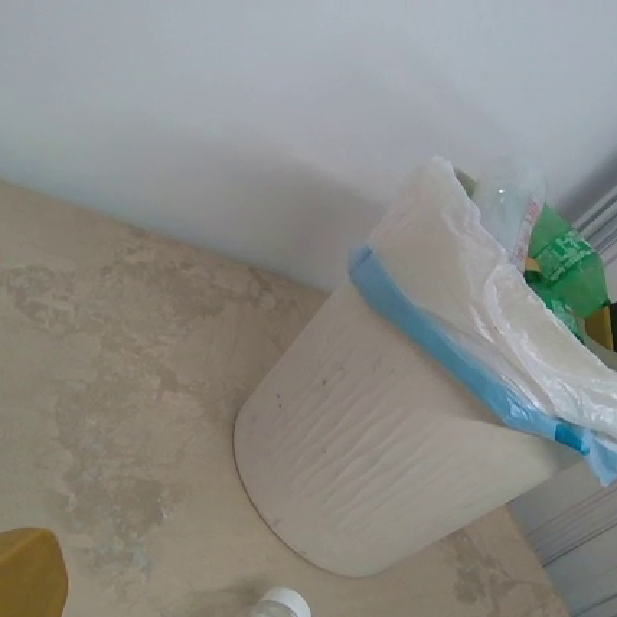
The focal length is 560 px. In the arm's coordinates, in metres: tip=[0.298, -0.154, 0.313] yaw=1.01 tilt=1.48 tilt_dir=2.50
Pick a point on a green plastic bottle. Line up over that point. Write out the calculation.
Green plastic bottle: pixel (567, 260)
Spot straight below the gripper: below the picture
Error right in the picture ≈ 0.226 m
Error up in the picture ≈ 0.372 m
Picture right, in the arm's axes = (cos(yaw), sin(yaw)) = (cos(1.01), sin(1.01)) = (0.532, 0.847)
Picture up, in the arm's axes = (-sin(yaw), cos(yaw)) = (-0.847, 0.532)
Move = error right × picture right + error up × picture up = 0.226 × (0.532, 0.847) + 0.372 × (-0.847, 0.532) = (-0.195, 0.389) m
Goal = tip + move = (0.298, -0.154) + (-0.195, 0.389) = (0.103, 0.235) m
Distance to move = √((-0.195)² + 0.389²) = 0.435 m
Lined up already (within 0.02 m)? 0.435 ≥ 0.02, so no
